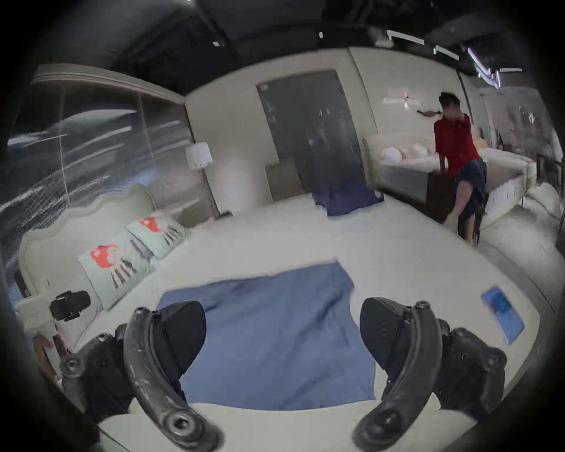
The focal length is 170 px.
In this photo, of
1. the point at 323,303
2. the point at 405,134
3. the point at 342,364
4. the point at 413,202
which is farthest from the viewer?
the point at 405,134

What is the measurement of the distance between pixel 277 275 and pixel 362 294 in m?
0.229

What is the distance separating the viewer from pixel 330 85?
215.8cm

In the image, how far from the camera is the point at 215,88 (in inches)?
87.11

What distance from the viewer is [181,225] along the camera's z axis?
1237 millimetres

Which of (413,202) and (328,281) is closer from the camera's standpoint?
(328,281)

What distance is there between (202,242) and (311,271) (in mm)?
815

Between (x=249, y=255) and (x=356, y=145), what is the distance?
112.25 inches

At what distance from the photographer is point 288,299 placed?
14.64 inches

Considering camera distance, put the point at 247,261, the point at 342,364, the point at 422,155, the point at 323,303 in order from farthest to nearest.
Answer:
1. the point at 422,155
2. the point at 247,261
3. the point at 323,303
4. the point at 342,364

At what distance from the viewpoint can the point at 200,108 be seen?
2355 millimetres

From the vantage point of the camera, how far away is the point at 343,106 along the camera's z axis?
2.300 metres

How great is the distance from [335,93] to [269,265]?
3102mm

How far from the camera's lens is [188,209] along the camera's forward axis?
216.6cm

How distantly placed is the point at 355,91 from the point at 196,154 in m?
2.865

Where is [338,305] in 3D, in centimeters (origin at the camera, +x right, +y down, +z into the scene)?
(12.0, 17.0, 32.1)

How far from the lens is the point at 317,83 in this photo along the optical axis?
2.161 metres

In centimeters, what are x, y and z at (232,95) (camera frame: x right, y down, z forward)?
(-88.2, -230.1, 228.1)

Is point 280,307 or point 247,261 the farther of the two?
point 247,261

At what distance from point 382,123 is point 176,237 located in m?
3.486

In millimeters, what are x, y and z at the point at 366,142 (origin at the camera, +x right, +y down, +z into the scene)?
(1438, -1424, 2399)

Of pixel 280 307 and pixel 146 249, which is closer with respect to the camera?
pixel 280 307

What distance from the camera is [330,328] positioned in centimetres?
27.4
